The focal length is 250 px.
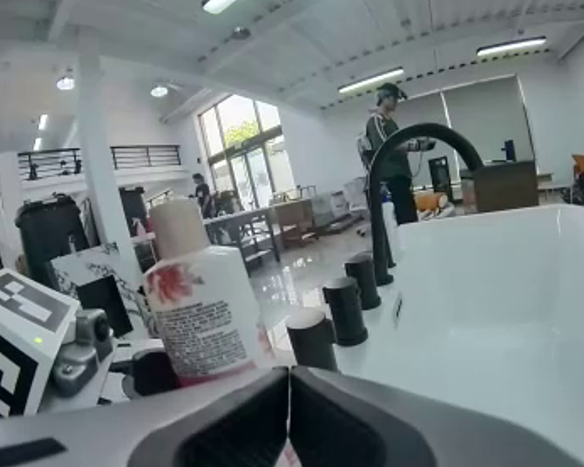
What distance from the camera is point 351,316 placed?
12.41 inches

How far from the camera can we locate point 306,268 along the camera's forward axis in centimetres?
300.9

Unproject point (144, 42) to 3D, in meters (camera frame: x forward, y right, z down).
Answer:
(2.318, -1.695, -2.223)

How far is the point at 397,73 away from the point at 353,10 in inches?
62.63

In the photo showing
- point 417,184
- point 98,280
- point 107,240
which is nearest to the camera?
point 98,280

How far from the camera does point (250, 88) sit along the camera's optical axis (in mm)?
3959

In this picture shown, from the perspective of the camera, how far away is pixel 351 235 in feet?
14.355

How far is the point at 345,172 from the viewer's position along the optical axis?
17.804 feet

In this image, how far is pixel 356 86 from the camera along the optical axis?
4245 millimetres

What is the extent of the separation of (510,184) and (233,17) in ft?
10.517

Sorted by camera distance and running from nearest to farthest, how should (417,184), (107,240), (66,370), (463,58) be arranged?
(66,370)
(107,240)
(463,58)
(417,184)

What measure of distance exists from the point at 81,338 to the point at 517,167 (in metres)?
2.281

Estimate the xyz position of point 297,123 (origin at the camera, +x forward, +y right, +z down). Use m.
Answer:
(5.359, 0.131, -2.411)

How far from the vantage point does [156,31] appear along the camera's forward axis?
7.246 ft

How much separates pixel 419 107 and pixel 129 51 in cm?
552.3

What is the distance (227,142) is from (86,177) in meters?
3.538

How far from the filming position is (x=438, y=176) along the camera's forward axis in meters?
5.022

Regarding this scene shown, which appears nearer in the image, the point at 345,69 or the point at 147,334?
the point at 147,334

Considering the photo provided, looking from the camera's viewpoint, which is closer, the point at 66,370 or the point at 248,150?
the point at 66,370

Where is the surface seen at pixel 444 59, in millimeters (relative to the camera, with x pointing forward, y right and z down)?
(4085, 3024, -3481)

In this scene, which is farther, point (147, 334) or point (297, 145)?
point (297, 145)

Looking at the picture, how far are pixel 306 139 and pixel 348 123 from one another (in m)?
0.972

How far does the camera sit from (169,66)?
2665 millimetres
